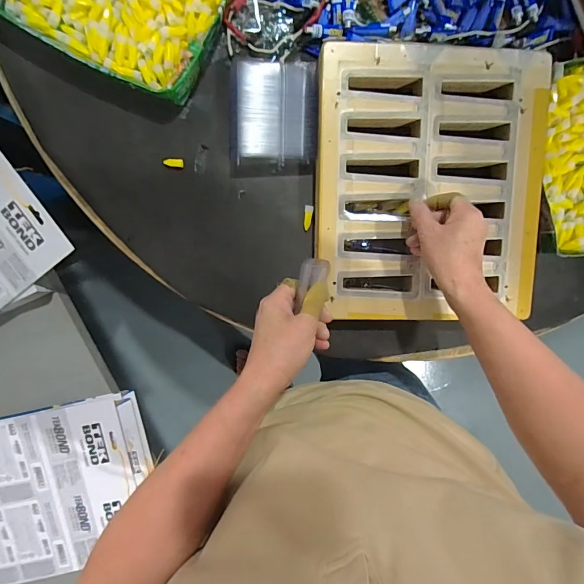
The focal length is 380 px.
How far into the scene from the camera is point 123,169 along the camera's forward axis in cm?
49.5

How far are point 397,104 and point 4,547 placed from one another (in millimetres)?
790

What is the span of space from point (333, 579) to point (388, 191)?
1.348 feet

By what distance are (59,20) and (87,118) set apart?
10.7 centimetres

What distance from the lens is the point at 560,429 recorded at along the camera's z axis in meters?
0.338

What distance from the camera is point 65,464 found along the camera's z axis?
525 millimetres

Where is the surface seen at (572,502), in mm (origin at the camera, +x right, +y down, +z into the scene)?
(237, 177, 321)

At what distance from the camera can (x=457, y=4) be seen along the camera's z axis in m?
0.489

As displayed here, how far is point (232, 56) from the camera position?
0.479m

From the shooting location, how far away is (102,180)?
1.631 feet

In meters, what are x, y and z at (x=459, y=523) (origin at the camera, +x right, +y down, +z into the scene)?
(0.098, 0.136, 0.224)

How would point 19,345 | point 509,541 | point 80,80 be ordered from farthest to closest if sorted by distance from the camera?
1. point 19,345
2. point 80,80
3. point 509,541

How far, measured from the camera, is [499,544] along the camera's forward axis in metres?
0.208

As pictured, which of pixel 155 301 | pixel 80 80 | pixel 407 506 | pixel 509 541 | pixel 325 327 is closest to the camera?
pixel 509 541

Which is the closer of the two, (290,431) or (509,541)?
(509,541)

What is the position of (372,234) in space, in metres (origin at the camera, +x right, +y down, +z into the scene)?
(0.105, -0.074, 0.493)

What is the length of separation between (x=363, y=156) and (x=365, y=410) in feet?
1.009

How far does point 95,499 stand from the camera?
1.757 ft

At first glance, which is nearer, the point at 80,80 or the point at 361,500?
the point at 361,500

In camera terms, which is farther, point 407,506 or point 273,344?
point 273,344

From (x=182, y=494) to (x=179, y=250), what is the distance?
29.9 cm

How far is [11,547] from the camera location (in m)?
0.527

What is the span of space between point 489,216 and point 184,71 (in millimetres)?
426
